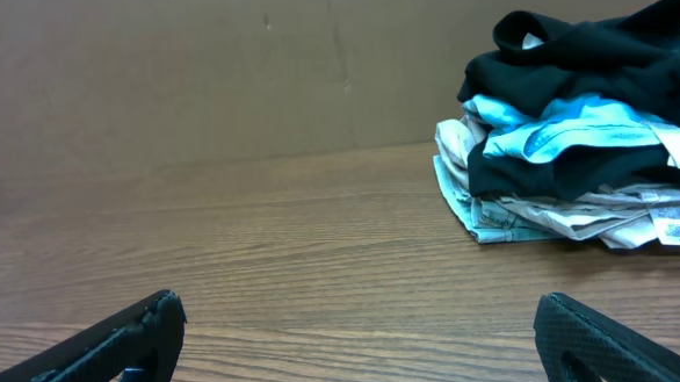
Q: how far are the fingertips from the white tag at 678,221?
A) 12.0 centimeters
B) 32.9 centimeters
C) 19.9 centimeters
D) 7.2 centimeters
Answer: B
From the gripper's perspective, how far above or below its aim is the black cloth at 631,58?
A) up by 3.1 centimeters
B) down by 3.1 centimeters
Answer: A
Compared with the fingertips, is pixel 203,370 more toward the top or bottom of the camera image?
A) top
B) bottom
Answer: B
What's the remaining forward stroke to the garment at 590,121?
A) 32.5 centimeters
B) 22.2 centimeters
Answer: B
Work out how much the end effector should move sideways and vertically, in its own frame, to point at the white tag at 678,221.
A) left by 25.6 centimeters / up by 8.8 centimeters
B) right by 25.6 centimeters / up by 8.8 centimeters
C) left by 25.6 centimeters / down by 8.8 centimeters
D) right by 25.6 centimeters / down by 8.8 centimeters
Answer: D
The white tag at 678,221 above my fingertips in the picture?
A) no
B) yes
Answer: B
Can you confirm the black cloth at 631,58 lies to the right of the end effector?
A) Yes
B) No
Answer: A
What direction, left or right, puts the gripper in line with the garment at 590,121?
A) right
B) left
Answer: A
